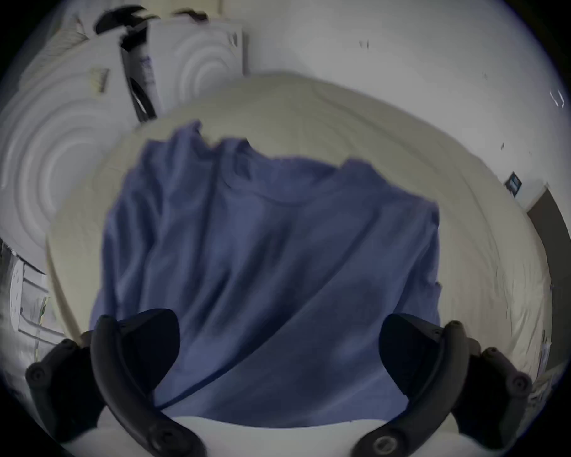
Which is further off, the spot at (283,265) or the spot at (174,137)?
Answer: spot at (174,137)
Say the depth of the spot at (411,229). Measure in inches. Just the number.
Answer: 6
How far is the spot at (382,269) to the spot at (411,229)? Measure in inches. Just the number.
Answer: 3
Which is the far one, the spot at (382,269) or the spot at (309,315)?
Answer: spot at (382,269)
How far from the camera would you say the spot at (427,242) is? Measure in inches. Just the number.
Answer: 6
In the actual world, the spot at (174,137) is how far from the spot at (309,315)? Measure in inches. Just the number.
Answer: 10
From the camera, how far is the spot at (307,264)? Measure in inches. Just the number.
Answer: 5
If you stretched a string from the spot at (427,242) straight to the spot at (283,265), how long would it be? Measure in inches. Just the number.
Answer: 6
